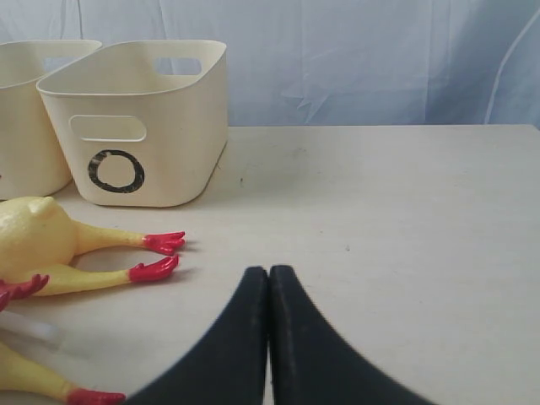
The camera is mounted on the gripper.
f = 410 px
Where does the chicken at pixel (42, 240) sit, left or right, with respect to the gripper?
To line up with the chicken at pixel (42, 240), the gripper must shift left.

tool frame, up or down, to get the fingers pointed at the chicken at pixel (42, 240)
For pointing at the chicken at pixel (42, 240), the required vertical shift in gripper coordinates is down.

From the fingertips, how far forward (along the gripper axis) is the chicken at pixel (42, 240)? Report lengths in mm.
The chicken at pixel (42, 240) lies ahead of the gripper tips, along the gripper axis, by 225 millimetres.

